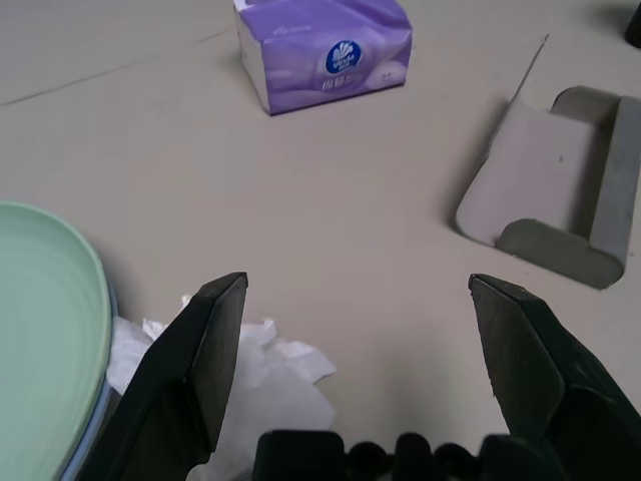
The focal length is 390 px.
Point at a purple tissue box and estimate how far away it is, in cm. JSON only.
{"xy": [326, 51], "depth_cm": 27.4}
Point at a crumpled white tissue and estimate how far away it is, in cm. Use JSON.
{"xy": [262, 376], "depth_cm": 17.8}
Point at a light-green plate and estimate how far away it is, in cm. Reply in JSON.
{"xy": [45, 332], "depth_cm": 17.9}
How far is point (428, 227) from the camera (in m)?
0.231
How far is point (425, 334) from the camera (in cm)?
19.0
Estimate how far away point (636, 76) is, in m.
0.327
